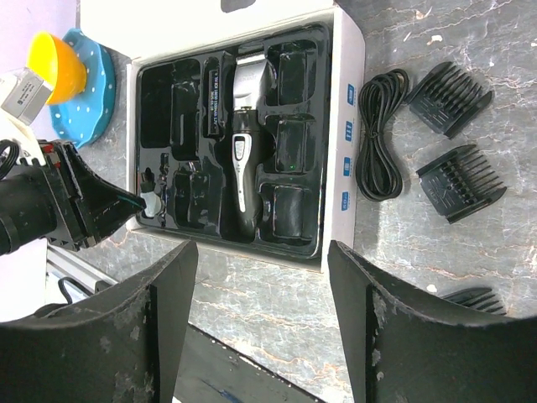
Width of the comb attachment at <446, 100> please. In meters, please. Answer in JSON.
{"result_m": 0.049}
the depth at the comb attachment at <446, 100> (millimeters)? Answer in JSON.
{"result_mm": 250}
